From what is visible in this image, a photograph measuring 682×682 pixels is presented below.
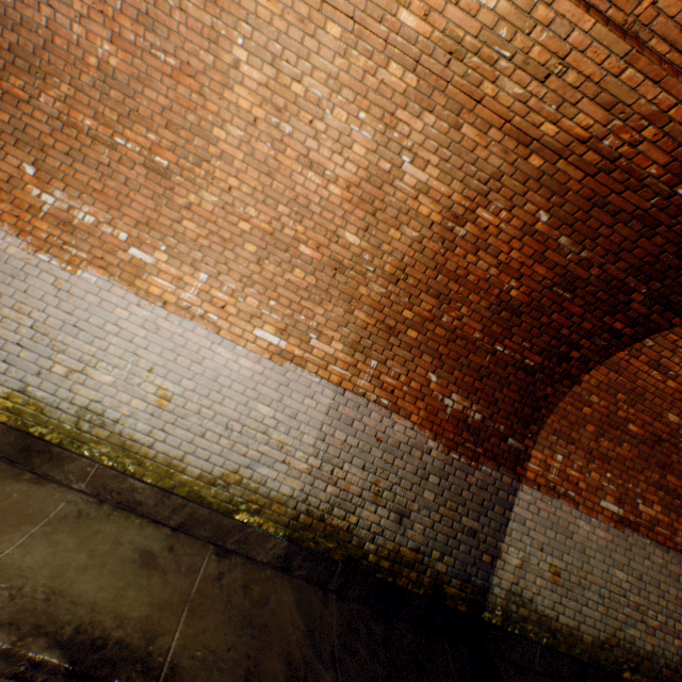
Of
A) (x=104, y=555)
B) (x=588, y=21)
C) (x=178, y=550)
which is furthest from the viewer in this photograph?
(x=178, y=550)

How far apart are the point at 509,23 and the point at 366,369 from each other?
3.21 metres

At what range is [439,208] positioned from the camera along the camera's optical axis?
378 cm

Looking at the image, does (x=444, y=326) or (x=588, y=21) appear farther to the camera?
(x=444, y=326)

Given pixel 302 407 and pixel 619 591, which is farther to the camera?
pixel 619 591

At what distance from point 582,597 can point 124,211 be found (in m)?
7.02

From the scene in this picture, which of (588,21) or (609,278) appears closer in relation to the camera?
(588,21)

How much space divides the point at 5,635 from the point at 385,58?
471 centimetres

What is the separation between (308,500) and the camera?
11.9ft

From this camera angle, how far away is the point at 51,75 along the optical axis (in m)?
3.53

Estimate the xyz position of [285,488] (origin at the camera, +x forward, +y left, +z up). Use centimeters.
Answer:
(358, 59, -155)

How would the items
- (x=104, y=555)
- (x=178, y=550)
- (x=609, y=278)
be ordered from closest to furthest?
(x=104, y=555), (x=178, y=550), (x=609, y=278)

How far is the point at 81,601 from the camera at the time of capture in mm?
2182

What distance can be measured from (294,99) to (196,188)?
4.62 feet

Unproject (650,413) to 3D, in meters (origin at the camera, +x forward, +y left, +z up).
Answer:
(4.66, -4.23, -1.00)

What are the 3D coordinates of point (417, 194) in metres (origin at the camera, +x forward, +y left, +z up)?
(3.74, -0.83, 1.61)

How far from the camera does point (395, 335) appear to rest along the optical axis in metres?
4.20

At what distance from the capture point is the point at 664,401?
15.1 feet

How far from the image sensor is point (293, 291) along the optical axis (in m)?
4.00

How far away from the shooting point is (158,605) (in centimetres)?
243

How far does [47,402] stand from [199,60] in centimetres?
362

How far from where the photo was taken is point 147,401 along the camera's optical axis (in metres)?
3.43

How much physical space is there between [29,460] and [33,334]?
1.19 metres
